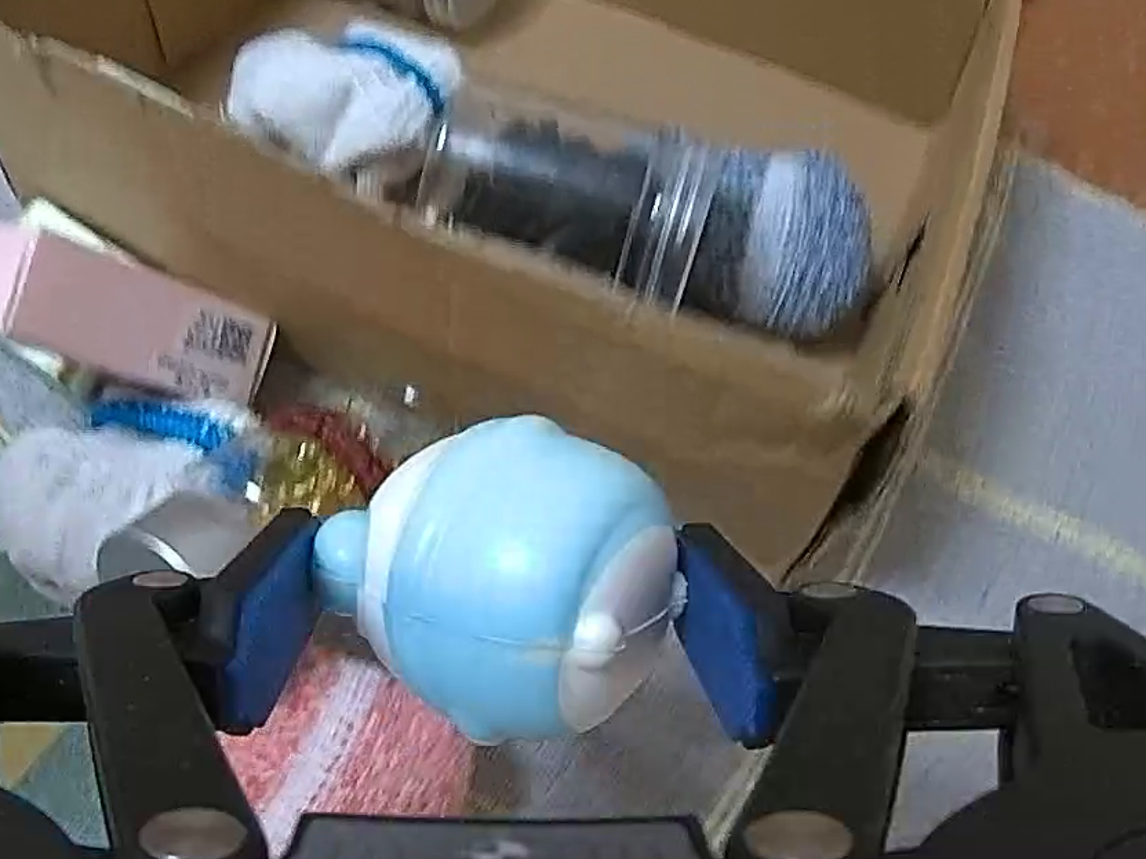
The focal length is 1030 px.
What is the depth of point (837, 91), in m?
0.38
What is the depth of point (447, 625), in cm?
11.5
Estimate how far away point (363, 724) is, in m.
0.21
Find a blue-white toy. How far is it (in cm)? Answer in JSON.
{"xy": [506, 572], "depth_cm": 11.4}
